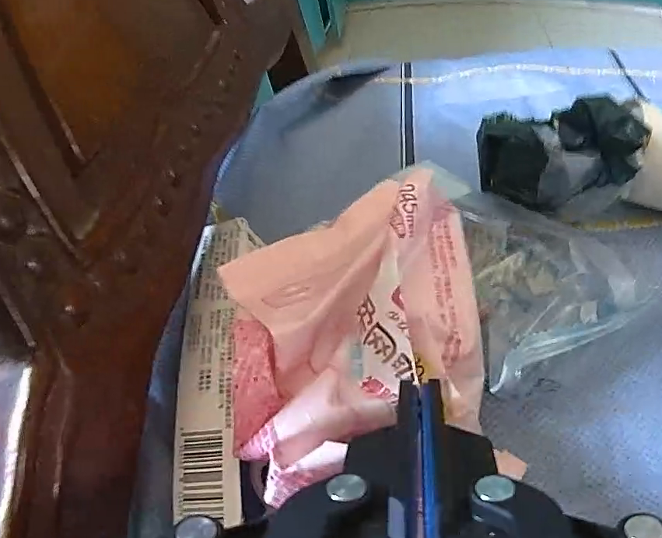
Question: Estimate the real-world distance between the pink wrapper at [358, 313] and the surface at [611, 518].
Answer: approx. 0.108 m

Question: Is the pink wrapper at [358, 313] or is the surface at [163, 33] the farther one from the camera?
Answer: the surface at [163, 33]

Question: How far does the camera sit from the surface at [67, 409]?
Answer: approx. 0.100 m

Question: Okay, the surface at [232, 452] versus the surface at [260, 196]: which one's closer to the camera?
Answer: the surface at [232, 452]

